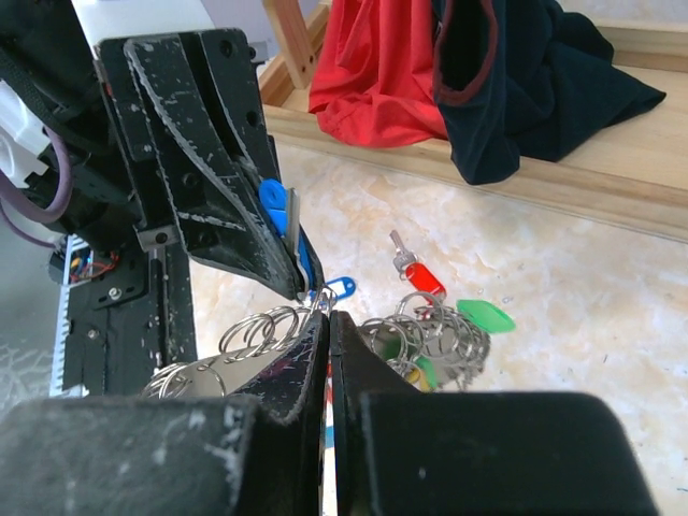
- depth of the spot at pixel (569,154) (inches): 17.5
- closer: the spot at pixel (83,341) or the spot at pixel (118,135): spot at pixel (118,135)
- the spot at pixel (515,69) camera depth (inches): 16.9
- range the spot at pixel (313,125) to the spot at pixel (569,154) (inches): 11.2
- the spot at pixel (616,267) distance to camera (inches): 15.2
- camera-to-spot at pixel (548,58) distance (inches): 17.6
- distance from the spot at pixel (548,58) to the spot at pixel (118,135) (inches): 17.4
